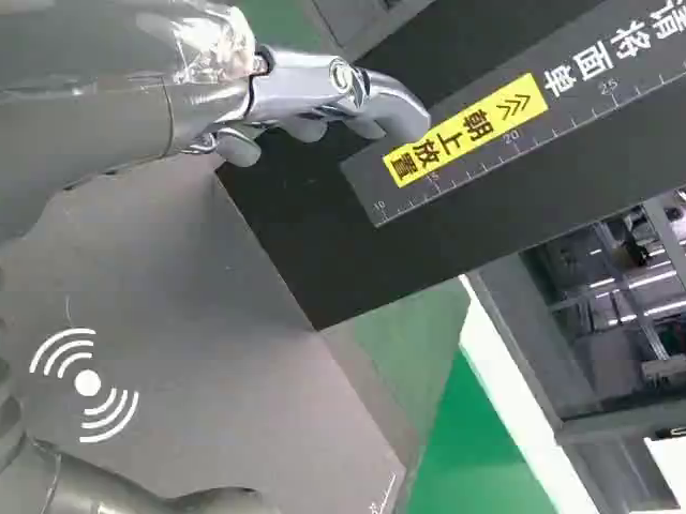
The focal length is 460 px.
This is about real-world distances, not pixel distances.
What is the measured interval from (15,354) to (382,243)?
8.87 inches

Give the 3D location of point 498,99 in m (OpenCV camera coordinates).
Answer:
(0.088, -0.090, 0.265)

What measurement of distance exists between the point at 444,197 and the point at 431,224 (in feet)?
0.067

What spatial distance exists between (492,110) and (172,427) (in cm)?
25.7

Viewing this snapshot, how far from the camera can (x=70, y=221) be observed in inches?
9.77

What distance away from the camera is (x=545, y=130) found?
26.2 cm

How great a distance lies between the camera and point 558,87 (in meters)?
0.251

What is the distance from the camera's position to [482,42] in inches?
10.11

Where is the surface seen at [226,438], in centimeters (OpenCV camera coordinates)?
(-7.2, 11.2, 27.9)

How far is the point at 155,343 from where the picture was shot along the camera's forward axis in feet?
0.870

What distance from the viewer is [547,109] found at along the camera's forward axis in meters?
0.258

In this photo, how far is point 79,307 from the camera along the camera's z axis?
235mm

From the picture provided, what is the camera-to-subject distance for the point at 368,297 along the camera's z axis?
0.349 m

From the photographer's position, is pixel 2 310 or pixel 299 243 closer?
pixel 2 310

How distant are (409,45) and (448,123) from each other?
0.051m

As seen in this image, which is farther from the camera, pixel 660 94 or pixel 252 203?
pixel 252 203

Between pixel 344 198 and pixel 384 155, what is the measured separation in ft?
0.141

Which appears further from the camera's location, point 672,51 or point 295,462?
point 295,462

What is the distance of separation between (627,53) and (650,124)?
0.038 meters

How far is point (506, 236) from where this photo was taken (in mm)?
292

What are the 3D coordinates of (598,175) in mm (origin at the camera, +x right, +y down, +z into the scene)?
(141, -46, 260)
